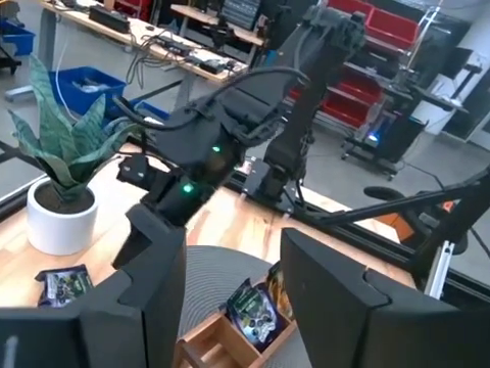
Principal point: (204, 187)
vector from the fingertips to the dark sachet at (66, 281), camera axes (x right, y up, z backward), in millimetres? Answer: (-194, -107, -328)
